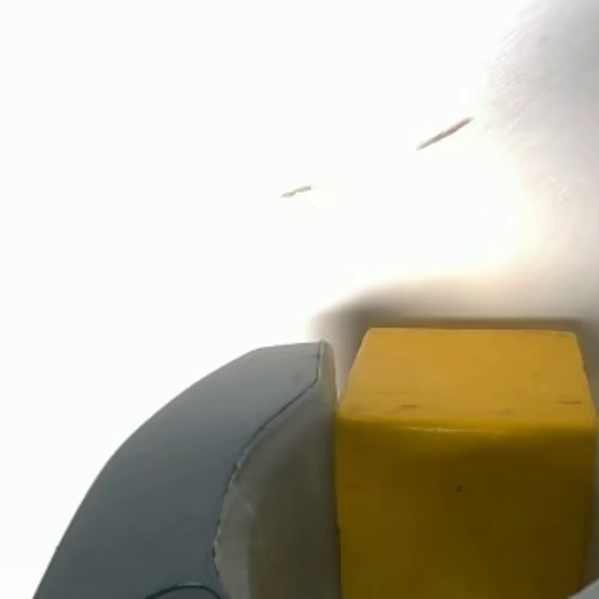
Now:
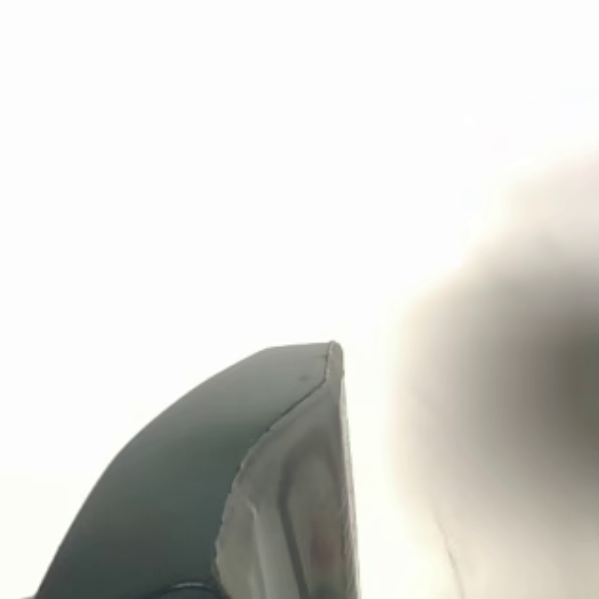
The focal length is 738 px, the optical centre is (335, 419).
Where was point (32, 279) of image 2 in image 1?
out of view
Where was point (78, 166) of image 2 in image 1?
out of view
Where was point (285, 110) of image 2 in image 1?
out of view
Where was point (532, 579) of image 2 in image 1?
out of view
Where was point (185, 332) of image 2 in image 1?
out of view
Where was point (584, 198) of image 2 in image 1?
out of view
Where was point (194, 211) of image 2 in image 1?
out of view
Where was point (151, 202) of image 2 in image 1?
out of view
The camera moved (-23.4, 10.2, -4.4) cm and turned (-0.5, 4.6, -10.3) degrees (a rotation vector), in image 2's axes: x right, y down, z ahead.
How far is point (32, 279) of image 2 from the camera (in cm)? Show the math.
Same point in image 1: out of view, so can't triangulate
Estimated depth ~ 31.8 cm
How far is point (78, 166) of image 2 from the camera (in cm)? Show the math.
Same point in image 1: out of view, so can't triangulate
Estimated depth ~ 29.2 cm
